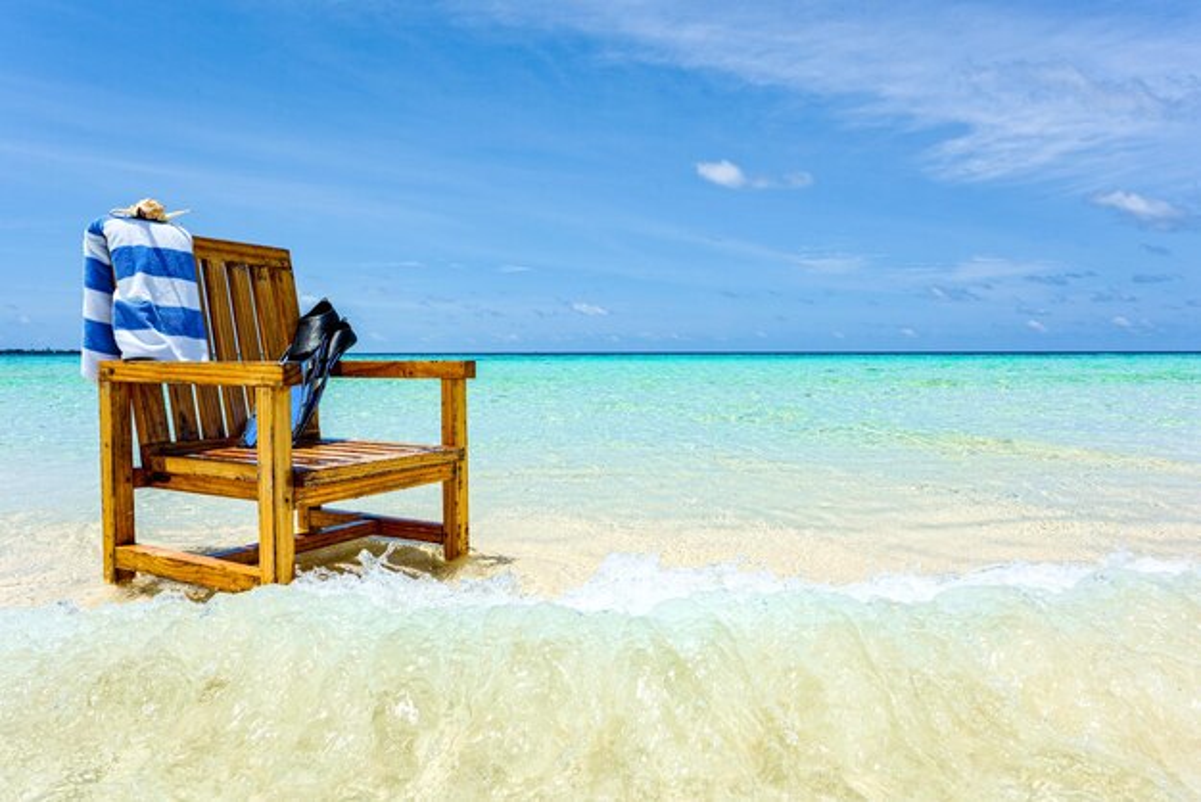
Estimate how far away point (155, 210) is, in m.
3.50
